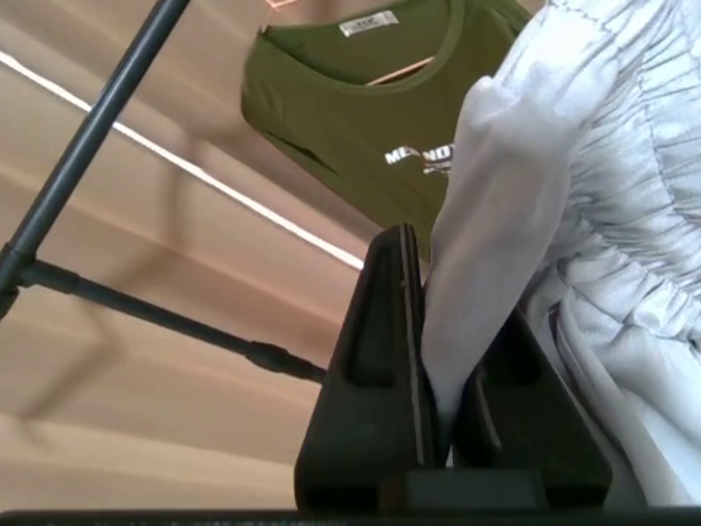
Comparing the surface at [177, 479] and the surface at [46, 329], the smaller distance from the camera belongs to the surface at [46, 329].
The scene depth at the surface at [133, 224] is 27.0 inches.
A straight line from the surface at [384, 216] to the surface at [230, 433] would be 18.1 inches long.
